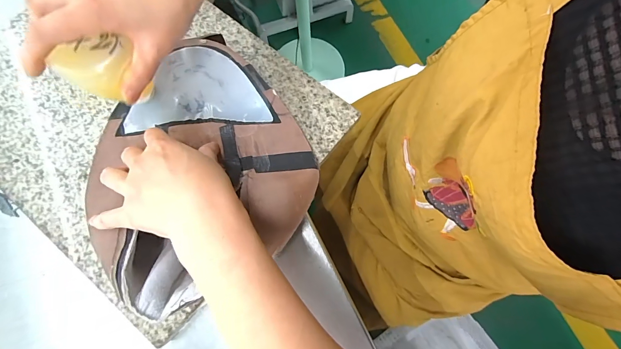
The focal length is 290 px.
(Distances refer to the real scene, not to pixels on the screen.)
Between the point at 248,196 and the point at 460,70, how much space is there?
7.47 inches

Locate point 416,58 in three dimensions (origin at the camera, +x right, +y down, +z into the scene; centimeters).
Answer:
(45.9, -50.4, 125.6)

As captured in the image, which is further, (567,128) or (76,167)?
(76,167)

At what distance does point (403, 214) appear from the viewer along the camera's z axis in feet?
1.204

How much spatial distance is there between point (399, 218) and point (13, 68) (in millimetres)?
485

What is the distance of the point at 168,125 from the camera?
29.9cm

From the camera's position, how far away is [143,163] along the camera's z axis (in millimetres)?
216

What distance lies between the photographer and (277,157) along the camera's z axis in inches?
11.32

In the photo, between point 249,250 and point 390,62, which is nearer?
point 249,250

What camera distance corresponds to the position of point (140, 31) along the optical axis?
0.705 feet

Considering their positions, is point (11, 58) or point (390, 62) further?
point (390, 62)

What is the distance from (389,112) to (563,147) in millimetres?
313

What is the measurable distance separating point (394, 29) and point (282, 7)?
512 millimetres

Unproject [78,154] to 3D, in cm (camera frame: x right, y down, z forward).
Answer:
(-24.1, -2.1, 31.2)

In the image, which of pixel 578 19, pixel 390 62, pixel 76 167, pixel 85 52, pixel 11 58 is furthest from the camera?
pixel 390 62

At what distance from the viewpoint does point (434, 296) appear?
42.1 cm

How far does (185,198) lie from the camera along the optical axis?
0.185m

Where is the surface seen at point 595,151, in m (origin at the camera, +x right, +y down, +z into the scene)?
(0.146, -0.012, 0.146)

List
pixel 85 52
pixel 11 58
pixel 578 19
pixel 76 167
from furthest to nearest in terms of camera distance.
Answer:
1. pixel 11 58
2. pixel 76 167
3. pixel 85 52
4. pixel 578 19

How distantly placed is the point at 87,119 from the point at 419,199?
36.6 centimetres

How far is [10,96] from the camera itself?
0.329m

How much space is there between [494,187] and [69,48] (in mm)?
311

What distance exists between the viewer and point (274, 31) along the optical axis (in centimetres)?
115.3
